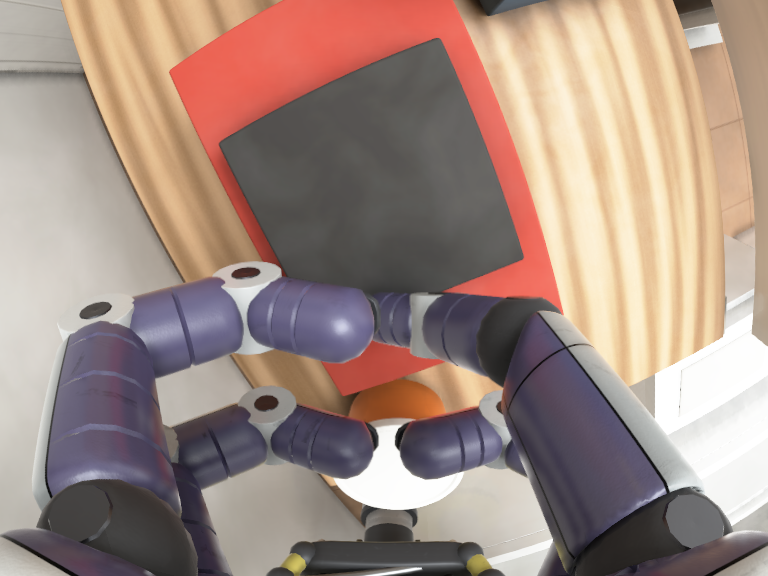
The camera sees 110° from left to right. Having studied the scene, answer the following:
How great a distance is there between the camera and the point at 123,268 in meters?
0.956

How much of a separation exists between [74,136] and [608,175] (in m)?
1.279

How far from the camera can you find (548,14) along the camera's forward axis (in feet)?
0.770

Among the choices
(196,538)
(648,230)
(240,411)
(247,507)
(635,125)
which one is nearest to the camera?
(196,538)

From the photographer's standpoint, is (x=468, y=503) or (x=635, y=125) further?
(x=468, y=503)

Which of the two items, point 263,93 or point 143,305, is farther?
point 263,93

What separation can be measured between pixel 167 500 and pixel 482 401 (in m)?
0.132

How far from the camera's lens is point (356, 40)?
18.0cm

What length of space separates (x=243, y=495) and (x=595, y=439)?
1.268m

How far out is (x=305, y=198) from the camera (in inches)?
7.48

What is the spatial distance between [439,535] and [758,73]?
1278 mm

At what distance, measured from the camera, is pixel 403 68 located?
0.164m

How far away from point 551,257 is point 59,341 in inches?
37.11

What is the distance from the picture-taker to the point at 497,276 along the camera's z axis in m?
0.231

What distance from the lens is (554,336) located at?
94mm

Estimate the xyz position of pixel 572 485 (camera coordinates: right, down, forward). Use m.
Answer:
(0.034, 0.036, 0.060)

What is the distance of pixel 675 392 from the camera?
817 millimetres

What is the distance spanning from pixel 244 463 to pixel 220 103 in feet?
0.602

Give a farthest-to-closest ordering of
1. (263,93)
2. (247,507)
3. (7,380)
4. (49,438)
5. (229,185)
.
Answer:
(247,507)
(7,380)
(229,185)
(263,93)
(49,438)

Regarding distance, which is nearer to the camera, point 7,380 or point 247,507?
point 7,380

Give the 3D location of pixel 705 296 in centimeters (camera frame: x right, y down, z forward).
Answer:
(33.5, 0.9, 32.3)

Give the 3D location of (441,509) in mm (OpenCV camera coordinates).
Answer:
(184, 711, 1138)

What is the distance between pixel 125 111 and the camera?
0.269 metres
